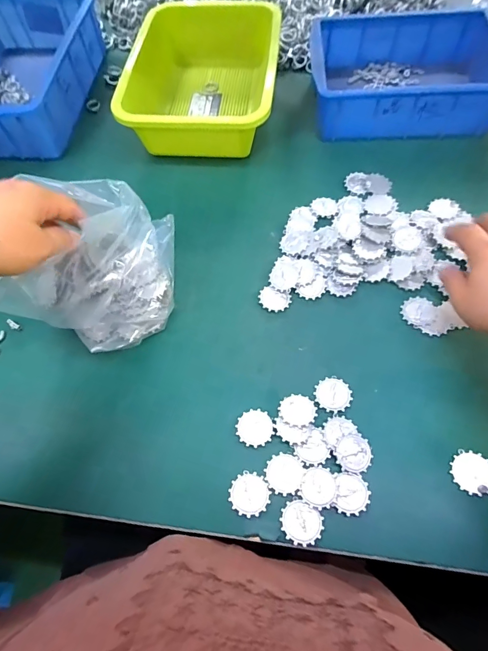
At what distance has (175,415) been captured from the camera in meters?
0.372

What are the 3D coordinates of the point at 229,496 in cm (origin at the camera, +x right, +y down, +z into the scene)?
(-1.2, 14.4, 32.9)

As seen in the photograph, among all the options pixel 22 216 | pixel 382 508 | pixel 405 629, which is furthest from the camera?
pixel 382 508

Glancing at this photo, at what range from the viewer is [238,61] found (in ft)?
1.990

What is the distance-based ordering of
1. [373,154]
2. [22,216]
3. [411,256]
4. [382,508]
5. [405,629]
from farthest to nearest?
[373,154]
[411,256]
[382,508]
[22,216]
[405,629]

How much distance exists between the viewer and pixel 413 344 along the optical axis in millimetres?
388

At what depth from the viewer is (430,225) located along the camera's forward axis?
0.440 m

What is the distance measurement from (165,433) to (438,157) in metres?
0.472

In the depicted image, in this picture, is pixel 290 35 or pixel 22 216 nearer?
pixel 22 216

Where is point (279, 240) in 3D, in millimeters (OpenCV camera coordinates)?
(41, -100, 454)

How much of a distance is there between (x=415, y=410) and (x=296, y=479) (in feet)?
0.419

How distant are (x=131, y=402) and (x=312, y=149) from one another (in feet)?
1.298

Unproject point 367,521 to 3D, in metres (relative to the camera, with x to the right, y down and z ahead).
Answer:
(0.100, 0.158, 0.316)

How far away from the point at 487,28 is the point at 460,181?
217 mm

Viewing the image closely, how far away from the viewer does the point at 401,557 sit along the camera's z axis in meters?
0.308

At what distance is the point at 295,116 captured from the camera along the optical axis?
1.815ft

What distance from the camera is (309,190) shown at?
485 mm

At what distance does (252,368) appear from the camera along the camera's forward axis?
38.3cm

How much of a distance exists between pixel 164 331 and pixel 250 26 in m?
0.487

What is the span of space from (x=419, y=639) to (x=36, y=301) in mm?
392

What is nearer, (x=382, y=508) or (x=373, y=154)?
(x=382, y=508)

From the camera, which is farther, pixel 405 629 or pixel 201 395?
pixel 201 395

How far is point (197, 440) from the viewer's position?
0.357 meters
